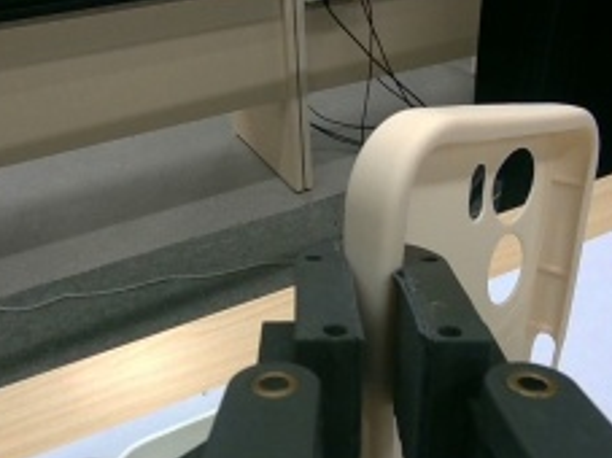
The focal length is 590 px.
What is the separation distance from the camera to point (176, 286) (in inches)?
58.62

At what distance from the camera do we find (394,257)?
0.325 ft

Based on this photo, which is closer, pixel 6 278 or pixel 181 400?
pixel 181 400

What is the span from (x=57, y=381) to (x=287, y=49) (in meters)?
1.28

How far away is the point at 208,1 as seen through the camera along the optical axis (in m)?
1.41

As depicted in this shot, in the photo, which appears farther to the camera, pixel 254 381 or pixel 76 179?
pixel 76 179

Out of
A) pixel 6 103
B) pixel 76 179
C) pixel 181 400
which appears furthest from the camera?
pixel 76 179

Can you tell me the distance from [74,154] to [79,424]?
6.150ft

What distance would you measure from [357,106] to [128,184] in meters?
0.88

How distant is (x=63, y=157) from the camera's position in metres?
2.11

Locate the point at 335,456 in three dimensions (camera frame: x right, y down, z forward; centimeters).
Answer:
(0.4, 3.2, 8.2)

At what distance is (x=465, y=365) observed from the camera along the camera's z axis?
0.08 meters

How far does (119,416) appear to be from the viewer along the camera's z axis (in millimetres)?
413

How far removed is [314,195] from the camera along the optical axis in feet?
5.94

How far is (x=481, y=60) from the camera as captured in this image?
137.0cm

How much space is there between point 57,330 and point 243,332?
105.8 centimetres

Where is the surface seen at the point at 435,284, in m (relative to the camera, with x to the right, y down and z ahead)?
(0.021, 0.009, 0.092)

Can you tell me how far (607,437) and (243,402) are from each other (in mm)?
40

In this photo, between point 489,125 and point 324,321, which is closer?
point 324,321

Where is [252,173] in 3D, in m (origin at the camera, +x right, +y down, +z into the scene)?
(-0.176, -0.181, 1.942)

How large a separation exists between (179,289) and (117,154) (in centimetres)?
82.6

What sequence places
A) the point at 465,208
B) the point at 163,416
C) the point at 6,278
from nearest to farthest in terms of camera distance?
the point at 465,208
the point at 163,416
the point at 6,278

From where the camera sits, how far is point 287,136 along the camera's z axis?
5.785 feet
